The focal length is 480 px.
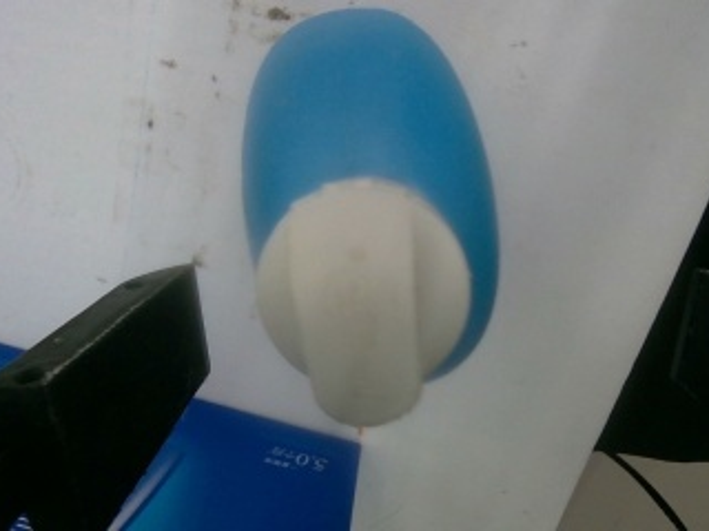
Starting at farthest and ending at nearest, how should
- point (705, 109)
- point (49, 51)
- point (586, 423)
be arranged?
point (586, 423) > point (49, 51) > point (705, 109)

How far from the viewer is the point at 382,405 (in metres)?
0.069

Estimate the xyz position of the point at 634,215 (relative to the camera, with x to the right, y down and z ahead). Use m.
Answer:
(0.150, -0.027, 0.246)

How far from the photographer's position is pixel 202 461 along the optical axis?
0.841 ft

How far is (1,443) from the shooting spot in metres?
0.062

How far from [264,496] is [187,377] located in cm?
17.7

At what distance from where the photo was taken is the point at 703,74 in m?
0.224

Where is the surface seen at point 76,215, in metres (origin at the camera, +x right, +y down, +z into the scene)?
(-0.152, -0.027, 0.275)

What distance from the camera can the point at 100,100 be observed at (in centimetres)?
25.7

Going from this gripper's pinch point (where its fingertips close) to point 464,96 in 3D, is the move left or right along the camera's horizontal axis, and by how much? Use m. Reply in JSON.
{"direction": "right", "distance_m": 0.037}

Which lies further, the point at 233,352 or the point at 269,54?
the point at 233,352

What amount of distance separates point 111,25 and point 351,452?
262mm

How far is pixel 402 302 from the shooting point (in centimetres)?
6.6

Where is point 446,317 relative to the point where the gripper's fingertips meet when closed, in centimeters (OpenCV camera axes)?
(-0.4, 0.0, -3.9)

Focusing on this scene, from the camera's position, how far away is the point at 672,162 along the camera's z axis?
0.237 metres

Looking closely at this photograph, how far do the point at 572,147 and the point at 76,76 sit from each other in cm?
25.6

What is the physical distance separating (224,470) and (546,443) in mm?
188

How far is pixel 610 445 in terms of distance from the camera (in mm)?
418

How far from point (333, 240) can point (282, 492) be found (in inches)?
8.54

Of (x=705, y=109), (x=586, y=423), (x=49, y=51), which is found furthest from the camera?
(x=586, y=423)

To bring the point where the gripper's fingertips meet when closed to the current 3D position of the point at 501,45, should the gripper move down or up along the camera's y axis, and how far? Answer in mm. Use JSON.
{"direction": "up", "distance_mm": 116}

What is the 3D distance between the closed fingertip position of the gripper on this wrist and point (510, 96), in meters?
0.166

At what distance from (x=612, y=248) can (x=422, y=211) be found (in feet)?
0.724

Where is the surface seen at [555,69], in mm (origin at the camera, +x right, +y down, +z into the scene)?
(99, -97, 231)

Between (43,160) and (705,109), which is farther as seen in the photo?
(43,160)

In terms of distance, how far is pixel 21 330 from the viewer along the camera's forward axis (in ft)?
0.979
